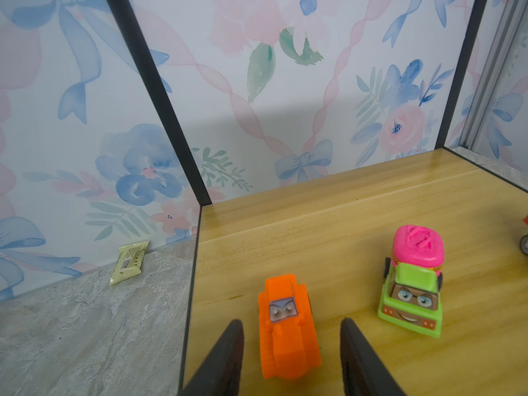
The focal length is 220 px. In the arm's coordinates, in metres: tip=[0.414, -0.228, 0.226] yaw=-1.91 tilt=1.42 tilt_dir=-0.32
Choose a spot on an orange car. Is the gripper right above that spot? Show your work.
Orange car: pixel (290, 353)
Going straight down, the gripper lands at: (293, 347)
Gap right in the image ≈ -0.002 m
Gap up in the image ≈ -0.002 m
Image right, in the arm's axes = (cos(yaw), sin(yaw)) = (cos(-1.91), sin(-1.91)) = (-0.333, -0.943)
Image up, in the arm's axes = (-sin(yaw), cos(yaw)) = (0.943, -0.333)
Move = gap right × image right + gap up × image up = -0.002 × (-0.333, -0.943) + (-0.002) × (0.943, -0.333) = (-0.001, 0.003) m
Target = tip + move = (0.414, -0.228) + (-0.001, 0.003) = (0.413, -0.225) m
Distance to move = √((-0.001)² + 0.003²) = 0.003 m
Lined up (within 0.02 m)? 0.003 < 0.02, so yes
